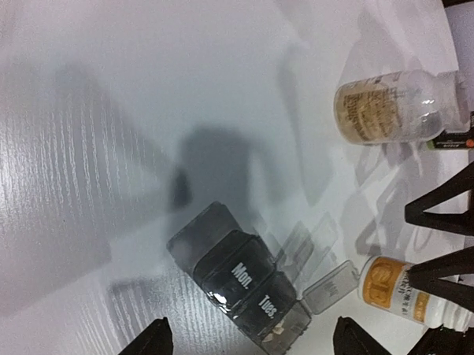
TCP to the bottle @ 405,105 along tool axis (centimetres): 8.6
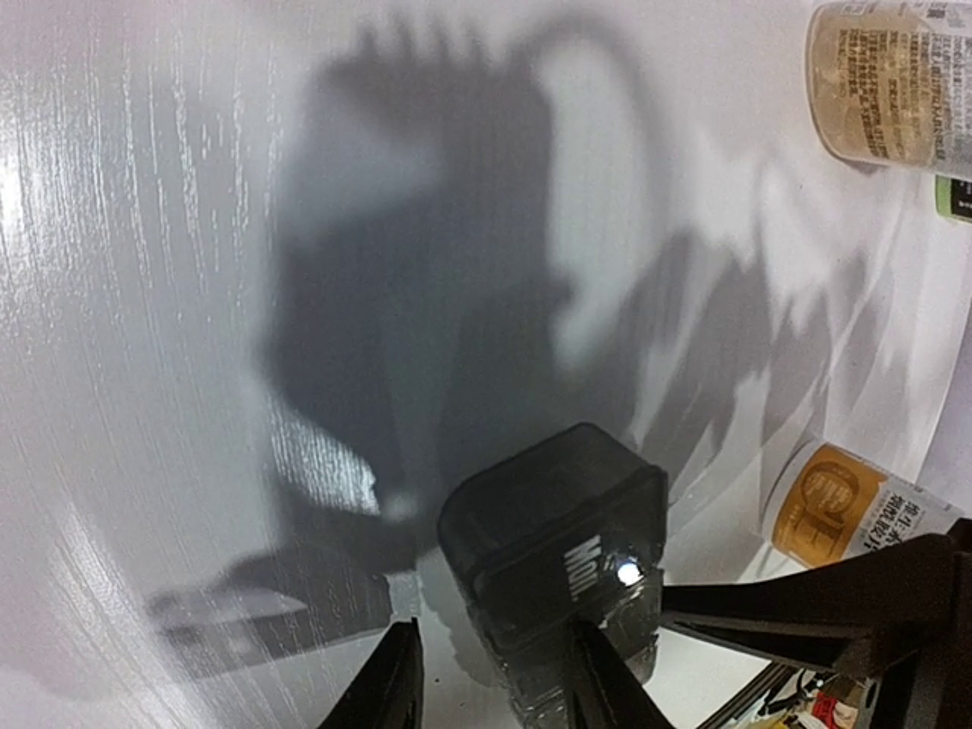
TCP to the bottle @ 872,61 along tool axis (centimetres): 4.6
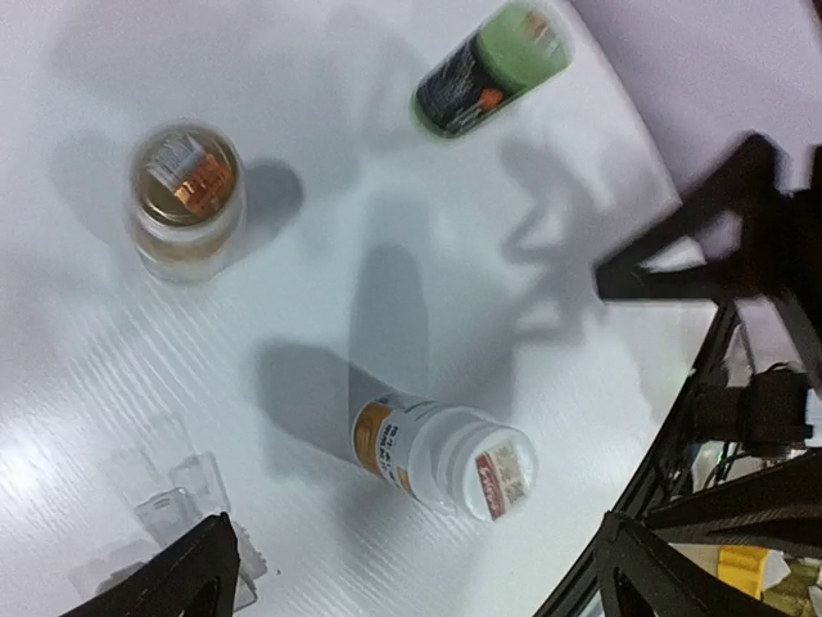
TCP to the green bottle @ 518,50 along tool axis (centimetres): 18.3
